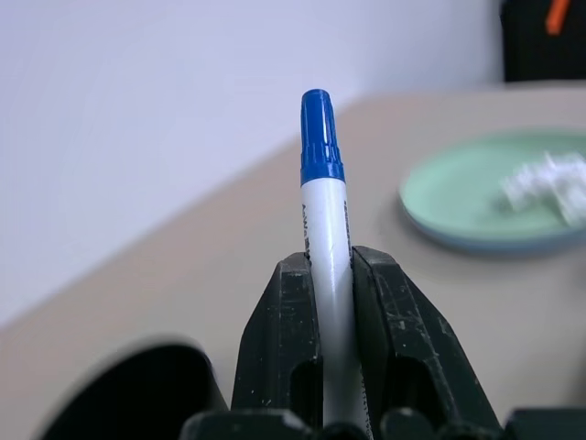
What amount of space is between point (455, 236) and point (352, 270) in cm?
24.6

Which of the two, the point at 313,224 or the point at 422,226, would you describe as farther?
the point at 422,226

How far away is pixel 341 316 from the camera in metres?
0.08

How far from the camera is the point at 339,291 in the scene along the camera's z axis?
8.5 cm

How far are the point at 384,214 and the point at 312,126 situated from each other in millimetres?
317

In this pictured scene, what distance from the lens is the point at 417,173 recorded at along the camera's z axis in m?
0.43

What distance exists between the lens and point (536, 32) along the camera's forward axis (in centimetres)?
94.8

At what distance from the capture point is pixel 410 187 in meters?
0.41

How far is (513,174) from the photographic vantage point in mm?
380

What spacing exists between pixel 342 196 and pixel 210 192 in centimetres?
53.8

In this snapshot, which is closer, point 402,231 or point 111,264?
point 402,231

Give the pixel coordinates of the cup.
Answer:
(138, 400)

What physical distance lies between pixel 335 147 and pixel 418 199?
1.029 feet

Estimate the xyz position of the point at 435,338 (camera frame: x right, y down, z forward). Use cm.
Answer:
(2.5, 2.0, 6.3)

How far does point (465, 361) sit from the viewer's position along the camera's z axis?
2.39 inches

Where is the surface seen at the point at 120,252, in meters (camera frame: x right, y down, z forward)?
(-0.260, 0.047, 0.544)

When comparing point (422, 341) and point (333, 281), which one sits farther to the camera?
point (333, 281)

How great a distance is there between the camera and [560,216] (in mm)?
301
